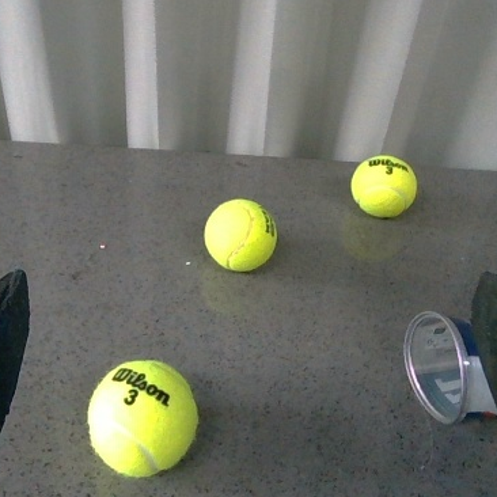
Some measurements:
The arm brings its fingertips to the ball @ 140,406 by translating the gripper 41 mm left, 203 mm down and 130 mm forward.
